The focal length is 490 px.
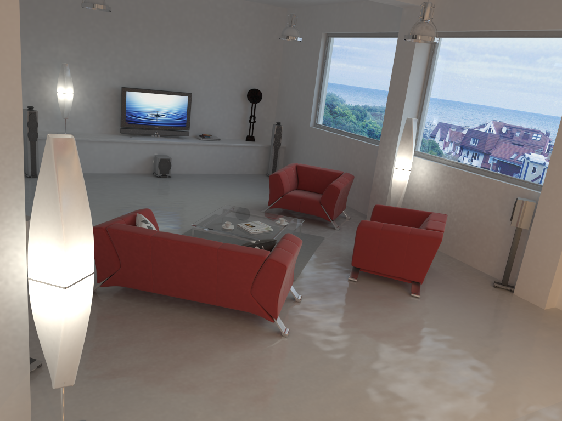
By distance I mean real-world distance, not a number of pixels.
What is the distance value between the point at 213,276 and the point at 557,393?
9.60 feet

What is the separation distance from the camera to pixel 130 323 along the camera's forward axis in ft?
13.6

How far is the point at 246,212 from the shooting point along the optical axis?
667 cm

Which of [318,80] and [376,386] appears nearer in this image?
[376,386]

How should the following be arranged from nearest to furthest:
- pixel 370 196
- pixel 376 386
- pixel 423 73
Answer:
pixel 376 386
pixel 423 73
pixel 370 196

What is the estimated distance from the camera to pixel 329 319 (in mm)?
4612

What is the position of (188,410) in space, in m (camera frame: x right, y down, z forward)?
(-0.61, 1.31, 3.19)

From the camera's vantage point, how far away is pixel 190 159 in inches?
385

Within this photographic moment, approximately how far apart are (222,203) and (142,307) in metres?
3.77

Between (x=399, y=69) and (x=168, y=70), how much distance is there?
469cm

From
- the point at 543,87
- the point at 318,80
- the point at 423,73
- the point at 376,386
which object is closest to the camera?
the point at 376,386

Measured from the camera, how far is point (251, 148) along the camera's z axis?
10359 mm

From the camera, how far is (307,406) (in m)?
3.37

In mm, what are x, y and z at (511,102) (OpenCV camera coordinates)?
(2870, -1348, 6052)

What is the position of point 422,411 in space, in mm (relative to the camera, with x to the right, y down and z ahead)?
(1004, 1434, 3459)

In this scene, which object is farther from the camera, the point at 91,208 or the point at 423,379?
the point at 91,208

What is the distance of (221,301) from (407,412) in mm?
1750

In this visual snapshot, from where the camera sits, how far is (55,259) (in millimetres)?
2369

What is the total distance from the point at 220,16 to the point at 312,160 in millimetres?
3441

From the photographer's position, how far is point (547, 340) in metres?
4.72

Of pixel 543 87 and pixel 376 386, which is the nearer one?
pixel 376 386

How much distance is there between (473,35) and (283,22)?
505cm

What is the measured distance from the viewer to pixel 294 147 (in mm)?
10363
